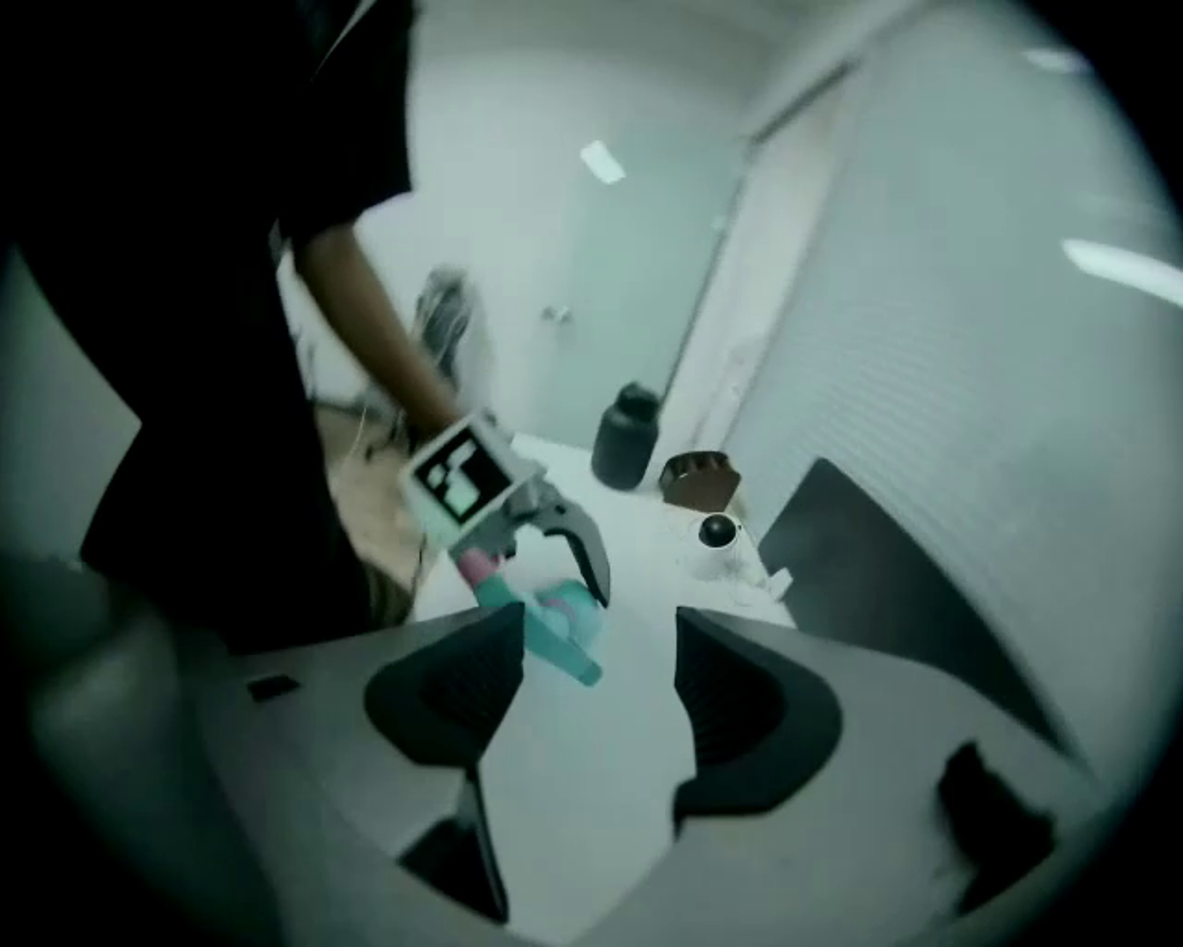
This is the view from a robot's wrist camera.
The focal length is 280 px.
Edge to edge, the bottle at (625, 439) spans 12.5cm.
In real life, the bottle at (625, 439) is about 22.4cm long.
